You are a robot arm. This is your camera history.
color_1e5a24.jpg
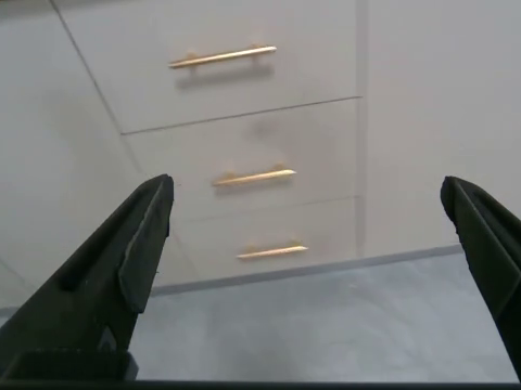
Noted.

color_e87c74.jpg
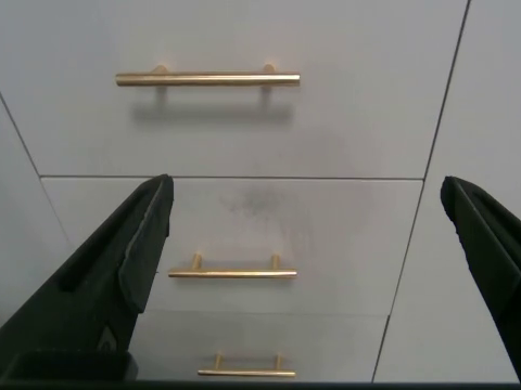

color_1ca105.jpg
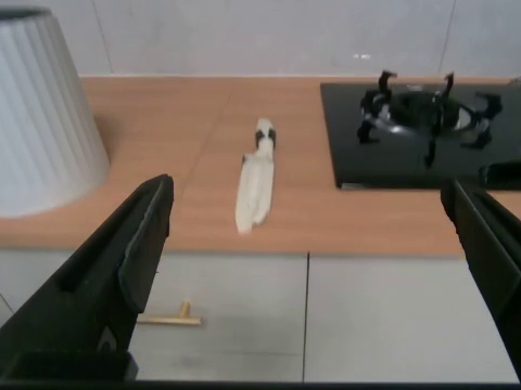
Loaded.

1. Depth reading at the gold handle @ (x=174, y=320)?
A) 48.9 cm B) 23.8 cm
A) 48.9 cm
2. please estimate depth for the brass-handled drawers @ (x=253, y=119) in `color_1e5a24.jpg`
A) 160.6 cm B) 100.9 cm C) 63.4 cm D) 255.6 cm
C) 63.4 cm
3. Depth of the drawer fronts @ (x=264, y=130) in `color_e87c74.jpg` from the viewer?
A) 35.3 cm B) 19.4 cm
A) 35.3 cm
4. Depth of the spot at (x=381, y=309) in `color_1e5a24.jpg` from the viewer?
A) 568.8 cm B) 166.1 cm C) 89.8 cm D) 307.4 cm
C) 89.8 cm
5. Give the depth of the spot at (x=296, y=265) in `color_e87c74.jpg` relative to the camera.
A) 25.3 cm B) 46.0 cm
B) 46.0 cm
